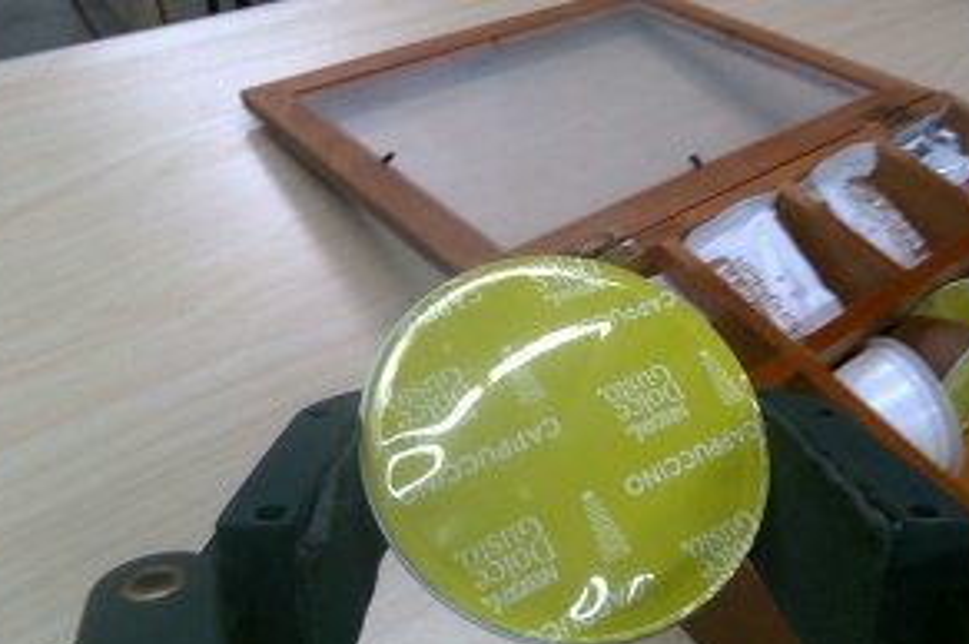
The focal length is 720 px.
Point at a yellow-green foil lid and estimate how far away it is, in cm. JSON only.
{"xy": [565, 446], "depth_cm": 9.0}
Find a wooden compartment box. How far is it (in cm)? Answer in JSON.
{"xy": [516, 151], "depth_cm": 34.4}
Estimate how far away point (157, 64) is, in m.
0.358
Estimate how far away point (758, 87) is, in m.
0.388
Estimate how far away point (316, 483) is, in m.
0.078
